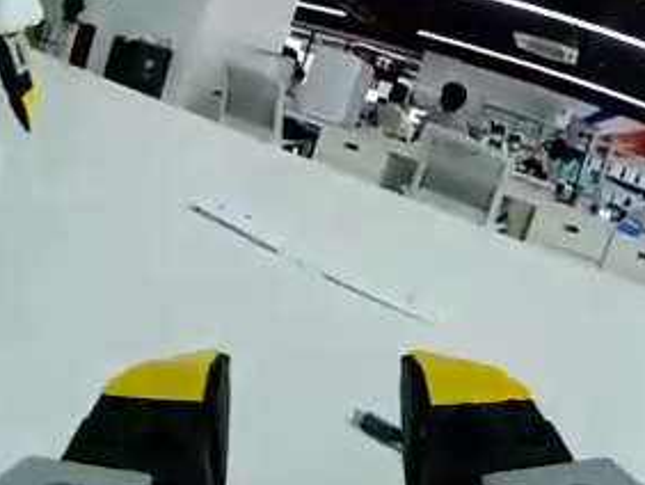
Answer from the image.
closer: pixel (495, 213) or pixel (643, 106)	pixel (495, 213)
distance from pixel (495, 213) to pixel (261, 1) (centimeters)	231
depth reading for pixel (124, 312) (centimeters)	29
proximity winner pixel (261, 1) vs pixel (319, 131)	pixel (319, 131)
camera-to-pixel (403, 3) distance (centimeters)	461
